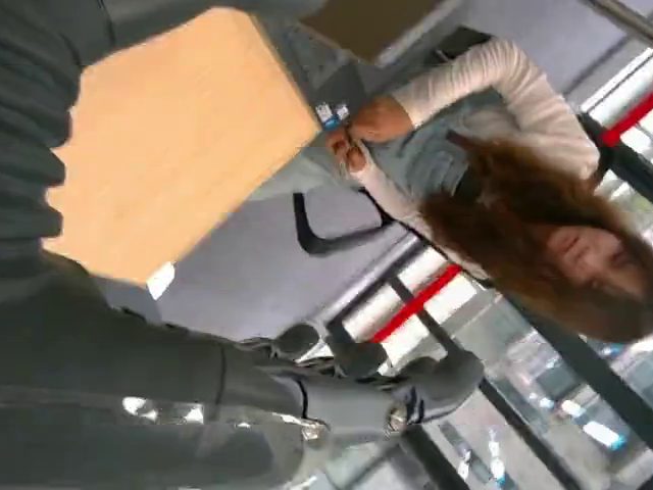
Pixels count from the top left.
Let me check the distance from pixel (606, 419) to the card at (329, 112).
3.33 meters.
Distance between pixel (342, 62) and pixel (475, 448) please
3.35 meters.
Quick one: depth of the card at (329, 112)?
0.61 meters.
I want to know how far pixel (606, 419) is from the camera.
2.90 meters.
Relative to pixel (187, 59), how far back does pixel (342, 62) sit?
0.11 meters.
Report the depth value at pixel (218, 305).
2.60 meters.
